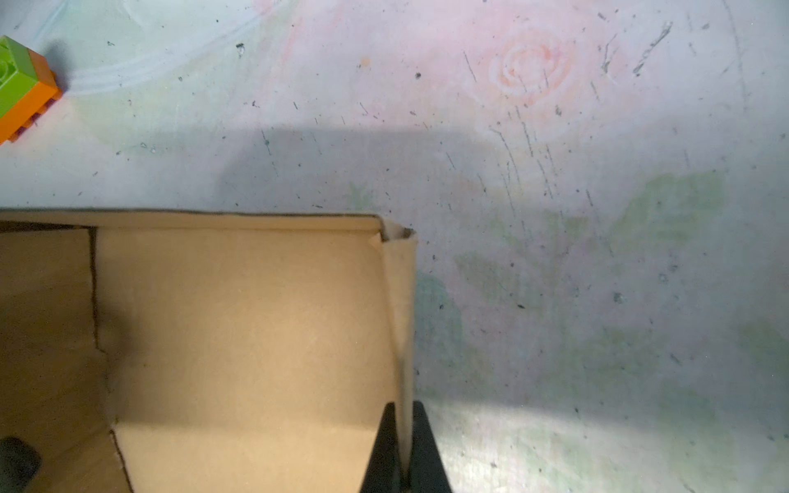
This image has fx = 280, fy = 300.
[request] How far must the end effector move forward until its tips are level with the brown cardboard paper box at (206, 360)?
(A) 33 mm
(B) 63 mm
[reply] A
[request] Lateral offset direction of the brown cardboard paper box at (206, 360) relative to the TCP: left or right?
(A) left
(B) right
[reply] A
